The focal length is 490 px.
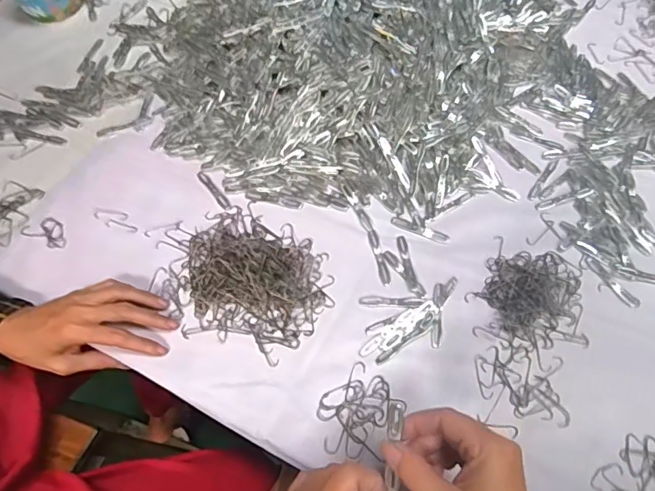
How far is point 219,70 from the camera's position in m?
0.680

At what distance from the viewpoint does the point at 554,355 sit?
0.446 meters

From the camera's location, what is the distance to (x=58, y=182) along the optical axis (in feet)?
2.181

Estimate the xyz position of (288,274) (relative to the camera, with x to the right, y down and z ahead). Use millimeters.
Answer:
(-38, 32, 534)

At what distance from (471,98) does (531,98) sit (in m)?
0.083

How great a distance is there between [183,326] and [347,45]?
1.272 feet

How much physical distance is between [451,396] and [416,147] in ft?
0.970

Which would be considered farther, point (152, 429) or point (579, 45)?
point (152, 429)

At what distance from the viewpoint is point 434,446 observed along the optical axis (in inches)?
12.20

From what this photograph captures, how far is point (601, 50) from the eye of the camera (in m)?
0.633

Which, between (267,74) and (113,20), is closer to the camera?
(267,74)

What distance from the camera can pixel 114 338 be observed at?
0.507m

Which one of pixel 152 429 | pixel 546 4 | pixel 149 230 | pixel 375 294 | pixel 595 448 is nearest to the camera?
pixel 595 448

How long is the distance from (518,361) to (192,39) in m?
0.627

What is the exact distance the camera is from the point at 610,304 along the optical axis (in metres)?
0.458

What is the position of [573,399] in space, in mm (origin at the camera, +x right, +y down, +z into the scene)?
(233, 146, 421)

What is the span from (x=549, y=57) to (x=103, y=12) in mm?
665

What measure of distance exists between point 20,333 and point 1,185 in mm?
251

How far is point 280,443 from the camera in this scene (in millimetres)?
455

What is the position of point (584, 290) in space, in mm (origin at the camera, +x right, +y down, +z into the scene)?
(270, 46, 470)

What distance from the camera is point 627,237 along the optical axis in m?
0.489

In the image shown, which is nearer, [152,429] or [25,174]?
[25,174]

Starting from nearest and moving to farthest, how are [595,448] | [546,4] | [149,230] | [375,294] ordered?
[595,448] < [375,294] < [149,230] < [546,4]
